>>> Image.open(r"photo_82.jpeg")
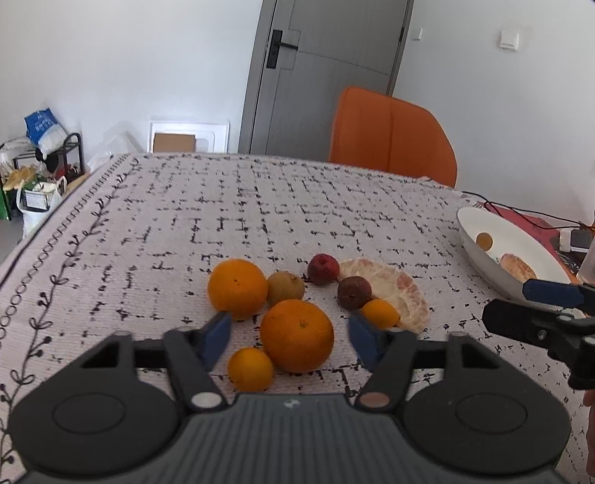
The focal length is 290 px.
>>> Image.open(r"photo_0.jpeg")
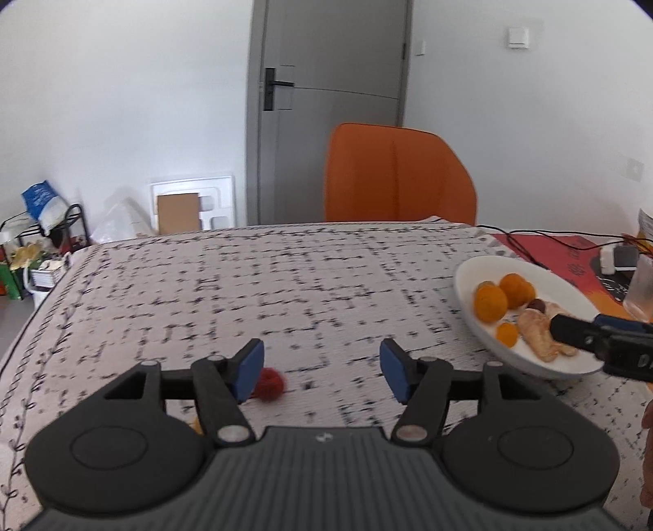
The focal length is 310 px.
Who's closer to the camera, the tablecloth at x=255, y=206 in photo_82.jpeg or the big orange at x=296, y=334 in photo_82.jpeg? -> big orange
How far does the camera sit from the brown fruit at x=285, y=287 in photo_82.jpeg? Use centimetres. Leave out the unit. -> 19.0
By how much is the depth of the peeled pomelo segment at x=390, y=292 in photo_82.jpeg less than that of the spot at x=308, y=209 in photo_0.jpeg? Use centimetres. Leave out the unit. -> 151.3
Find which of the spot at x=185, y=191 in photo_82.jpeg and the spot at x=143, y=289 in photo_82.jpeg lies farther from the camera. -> spot at x=185, y=191 in photo_82.jpeg
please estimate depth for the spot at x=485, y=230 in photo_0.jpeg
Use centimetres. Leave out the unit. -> 56.4
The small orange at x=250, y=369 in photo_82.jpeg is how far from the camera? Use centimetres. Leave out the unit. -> 13.5
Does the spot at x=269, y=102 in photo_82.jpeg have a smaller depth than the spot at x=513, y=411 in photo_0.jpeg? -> No
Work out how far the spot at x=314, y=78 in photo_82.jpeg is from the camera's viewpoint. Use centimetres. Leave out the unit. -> 147.6
